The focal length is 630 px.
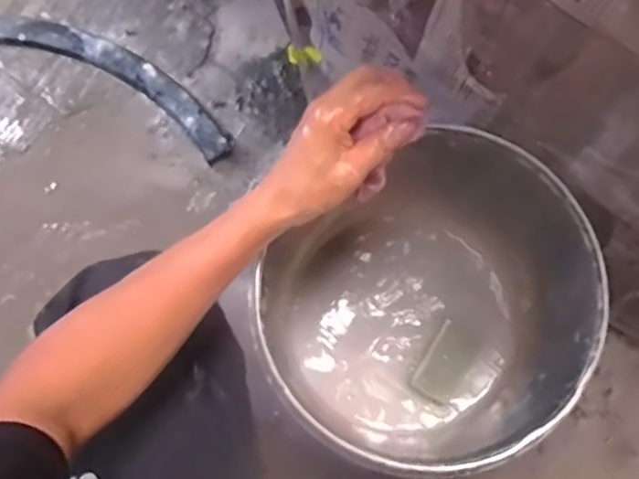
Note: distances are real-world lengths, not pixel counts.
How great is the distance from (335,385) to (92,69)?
2.014 feet

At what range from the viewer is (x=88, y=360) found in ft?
1.49

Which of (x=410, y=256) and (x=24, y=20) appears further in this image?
(x=24, y=20)

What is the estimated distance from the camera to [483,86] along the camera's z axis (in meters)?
0.54

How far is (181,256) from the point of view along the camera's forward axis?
1.630ft

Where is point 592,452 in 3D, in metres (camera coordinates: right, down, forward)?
(0.373, 0.291, 0.857)

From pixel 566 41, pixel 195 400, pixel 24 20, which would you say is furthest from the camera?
pixel 24 20

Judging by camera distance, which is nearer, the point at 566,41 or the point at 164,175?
the point at 566,41

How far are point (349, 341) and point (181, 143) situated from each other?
16.12 inches

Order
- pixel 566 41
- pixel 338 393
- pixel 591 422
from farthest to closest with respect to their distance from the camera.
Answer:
pixel 591 422, pixel 338 393, pixel 566 41

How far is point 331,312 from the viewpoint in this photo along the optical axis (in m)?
0.79

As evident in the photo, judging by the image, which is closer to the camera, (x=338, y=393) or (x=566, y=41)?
(x=566, y=41)

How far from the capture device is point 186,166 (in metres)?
0.94

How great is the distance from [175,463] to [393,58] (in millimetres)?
436

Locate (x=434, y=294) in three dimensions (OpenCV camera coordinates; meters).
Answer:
(0.142, 0.068, 0.773)

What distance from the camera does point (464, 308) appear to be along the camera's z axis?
2.491 ft

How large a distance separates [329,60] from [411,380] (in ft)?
1.25

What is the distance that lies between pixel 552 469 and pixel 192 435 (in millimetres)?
521

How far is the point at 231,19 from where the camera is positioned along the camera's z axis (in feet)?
3.27

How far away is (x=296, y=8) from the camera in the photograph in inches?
26.35

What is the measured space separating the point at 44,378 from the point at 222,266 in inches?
5.92

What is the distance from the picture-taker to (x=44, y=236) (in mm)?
912

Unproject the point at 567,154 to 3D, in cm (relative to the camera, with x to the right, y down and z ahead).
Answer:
(21.9, -7.5, 55.4)
